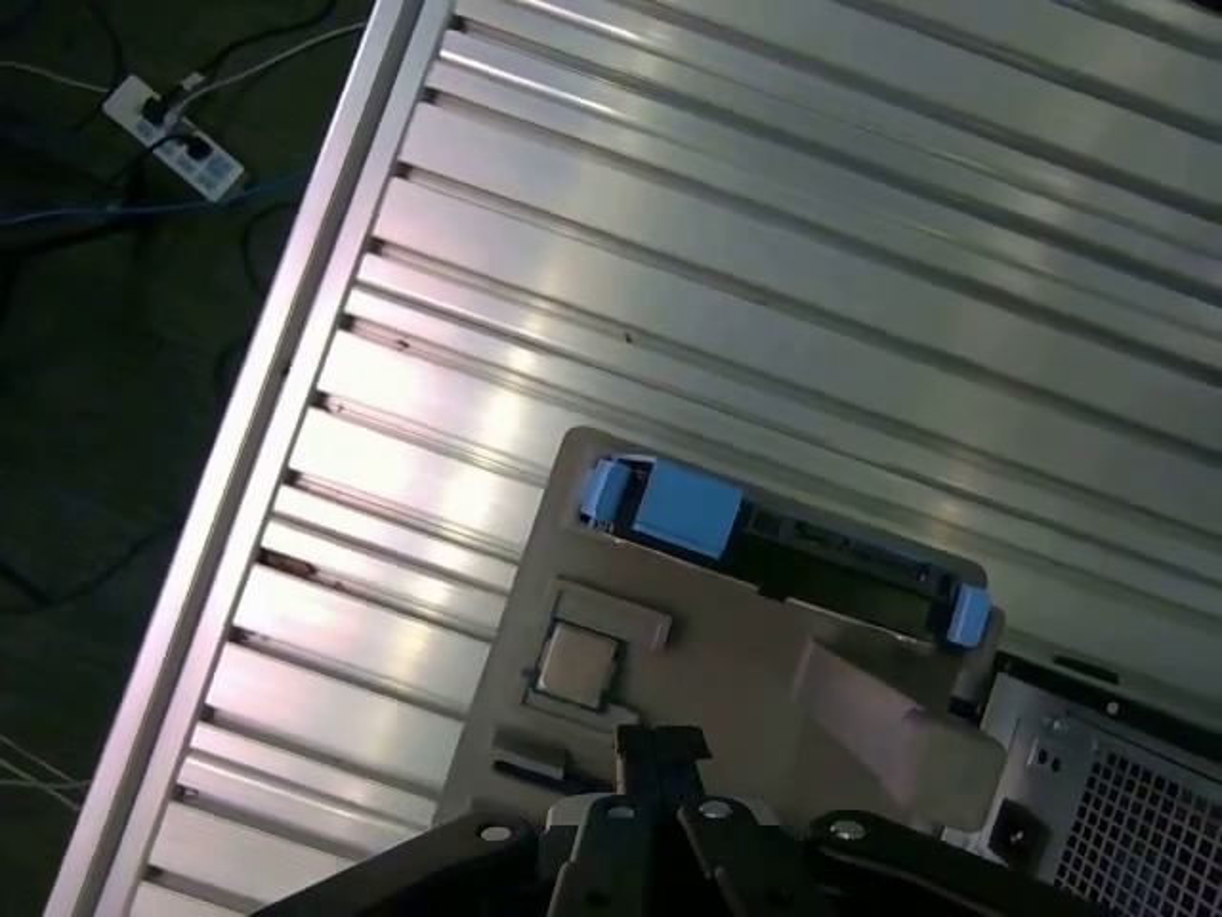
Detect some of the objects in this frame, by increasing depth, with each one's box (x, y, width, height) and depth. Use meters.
blue and black connector: [579, 455, 412, 195], 0.209 m
square metal chip: [537, 621, 82, 90], 0.349 m
white power strip: [103, 76, 141, 125], 1.174 m

